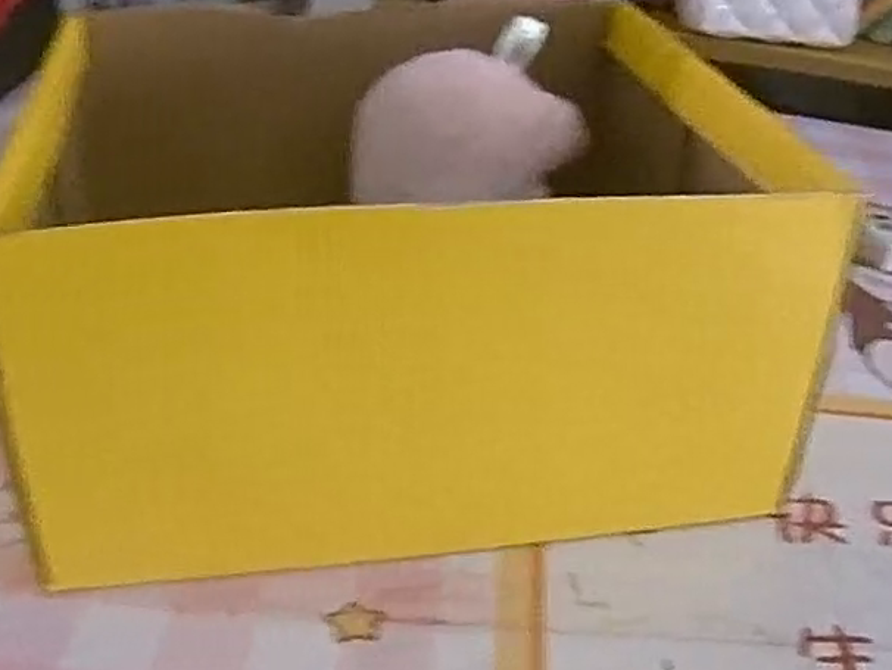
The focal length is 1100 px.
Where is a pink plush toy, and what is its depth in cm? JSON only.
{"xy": [465, 131], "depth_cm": 38.7}
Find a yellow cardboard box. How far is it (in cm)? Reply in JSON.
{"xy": [399, 389], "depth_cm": 29.1}
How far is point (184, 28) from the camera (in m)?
0.41
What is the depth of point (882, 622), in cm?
32.6
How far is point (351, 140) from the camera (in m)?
0.45
